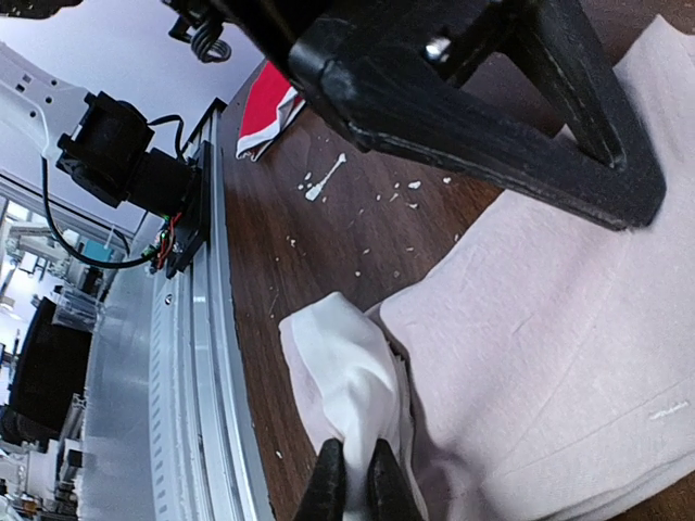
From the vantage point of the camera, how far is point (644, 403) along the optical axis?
60 millimetres

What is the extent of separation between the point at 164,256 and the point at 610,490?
372 mm

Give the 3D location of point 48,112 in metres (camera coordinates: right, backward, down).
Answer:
(-0.257, -0.221, -0.123)

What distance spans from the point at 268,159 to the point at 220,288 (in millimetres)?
102

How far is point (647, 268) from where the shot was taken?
0.07 meters

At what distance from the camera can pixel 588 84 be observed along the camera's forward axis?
66mm

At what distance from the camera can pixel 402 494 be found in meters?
0.06

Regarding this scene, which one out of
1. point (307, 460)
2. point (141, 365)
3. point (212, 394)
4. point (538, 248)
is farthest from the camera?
point (141, 365)

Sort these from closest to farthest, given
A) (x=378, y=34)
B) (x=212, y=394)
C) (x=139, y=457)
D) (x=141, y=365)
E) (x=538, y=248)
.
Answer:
(x=378, y=34) → (x=538, y=248) → (x=212, y=394) → (x=139, y=457) → (x=141, y=365)

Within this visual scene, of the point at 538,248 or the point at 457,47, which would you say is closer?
the point at 457,47

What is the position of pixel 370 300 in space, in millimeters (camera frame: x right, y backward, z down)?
(7, -139, 16)

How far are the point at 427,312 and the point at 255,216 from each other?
0.545ft

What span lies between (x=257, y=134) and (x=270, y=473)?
238 mm

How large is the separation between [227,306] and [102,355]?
442 mm

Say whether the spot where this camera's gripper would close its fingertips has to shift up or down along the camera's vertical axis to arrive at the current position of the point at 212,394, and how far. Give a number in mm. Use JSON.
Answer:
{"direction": "down", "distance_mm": 24}

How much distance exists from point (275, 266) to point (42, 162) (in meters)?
0.26

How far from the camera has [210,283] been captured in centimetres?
25.8

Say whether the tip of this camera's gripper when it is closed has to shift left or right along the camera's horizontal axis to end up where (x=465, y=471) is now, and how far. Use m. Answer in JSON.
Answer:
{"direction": "right", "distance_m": 0.029}

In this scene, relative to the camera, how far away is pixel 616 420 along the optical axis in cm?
6.3

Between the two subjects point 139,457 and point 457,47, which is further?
point 139,457

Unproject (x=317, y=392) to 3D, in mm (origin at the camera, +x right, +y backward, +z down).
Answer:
(-10, -102, 39)

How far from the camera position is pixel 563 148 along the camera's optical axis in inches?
2.66

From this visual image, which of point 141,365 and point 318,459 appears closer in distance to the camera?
point 318,459

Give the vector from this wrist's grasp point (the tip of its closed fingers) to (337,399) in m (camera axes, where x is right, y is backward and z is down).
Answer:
(-0.006, -0.002, -0.017)

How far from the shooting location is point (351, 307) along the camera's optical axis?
11.5cm

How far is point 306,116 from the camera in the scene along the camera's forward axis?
248 millimetres

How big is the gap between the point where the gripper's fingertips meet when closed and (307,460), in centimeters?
4.7
